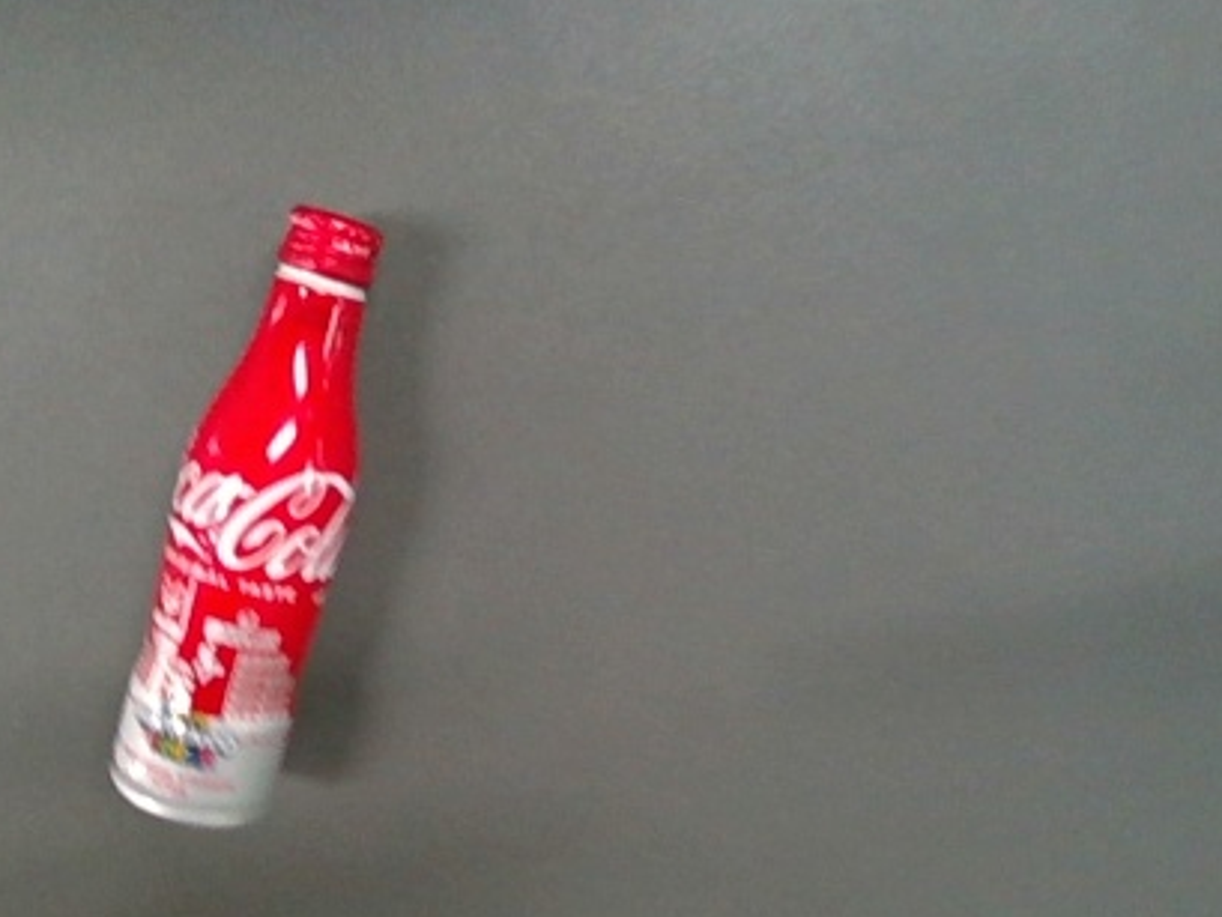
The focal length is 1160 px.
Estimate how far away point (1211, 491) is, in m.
0.363
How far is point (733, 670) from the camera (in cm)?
38.3
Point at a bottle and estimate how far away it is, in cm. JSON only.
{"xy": [264, 491], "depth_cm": 32.3}
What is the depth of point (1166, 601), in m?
0.371
